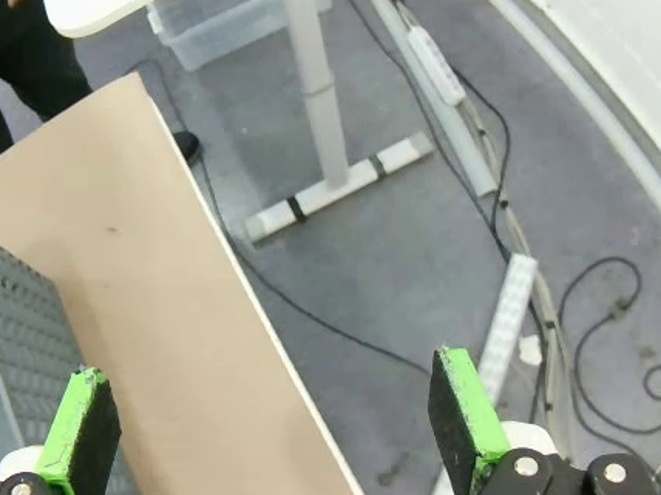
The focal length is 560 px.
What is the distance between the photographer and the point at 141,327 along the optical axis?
1.382 feet

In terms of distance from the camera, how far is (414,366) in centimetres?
128.8

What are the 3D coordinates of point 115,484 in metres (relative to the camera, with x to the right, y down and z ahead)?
(-0.143, 0.160, 0.334)

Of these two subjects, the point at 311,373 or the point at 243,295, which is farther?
the point at 311,373

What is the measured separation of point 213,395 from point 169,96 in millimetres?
1430

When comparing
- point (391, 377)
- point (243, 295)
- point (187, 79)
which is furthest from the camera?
point (187, 79)

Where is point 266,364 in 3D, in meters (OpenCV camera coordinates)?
(-0.046, 0.086, 0.403)

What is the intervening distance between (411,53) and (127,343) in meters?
1.45

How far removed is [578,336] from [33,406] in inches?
48.92

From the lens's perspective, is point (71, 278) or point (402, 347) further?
point (402, 347)

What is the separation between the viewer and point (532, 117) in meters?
1.50

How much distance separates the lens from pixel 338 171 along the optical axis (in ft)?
4.43

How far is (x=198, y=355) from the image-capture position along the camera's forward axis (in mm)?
410

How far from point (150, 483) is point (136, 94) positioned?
35.9cm

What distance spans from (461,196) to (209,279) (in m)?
1.12

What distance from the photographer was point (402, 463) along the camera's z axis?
119.9cm

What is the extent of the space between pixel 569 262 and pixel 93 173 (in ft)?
3.88

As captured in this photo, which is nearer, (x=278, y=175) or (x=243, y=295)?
(x=243, y=295)

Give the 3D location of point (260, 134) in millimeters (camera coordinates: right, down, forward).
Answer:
(-197, -319, 1554)

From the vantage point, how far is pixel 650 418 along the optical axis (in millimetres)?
1157

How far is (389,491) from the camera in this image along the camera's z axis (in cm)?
117.7

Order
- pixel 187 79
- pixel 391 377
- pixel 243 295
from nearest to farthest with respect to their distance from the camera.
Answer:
pixel 243 295, pixel 391 377, pixel 187 79

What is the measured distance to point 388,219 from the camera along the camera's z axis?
4.725 ft
